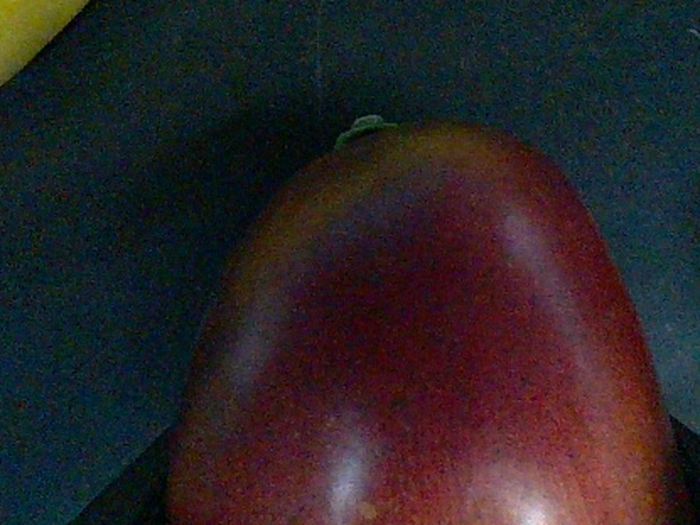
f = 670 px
| the point at (439, 108) depth from viewpoint | 0.12 m. |
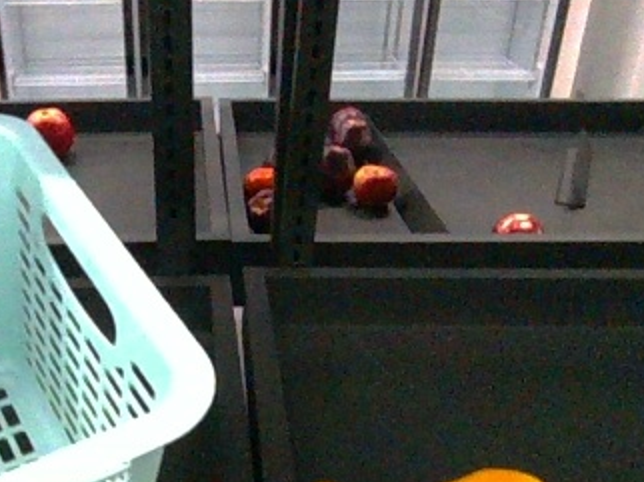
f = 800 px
| the point at (63, 409) depth from viewpoint | 0.52 m. |
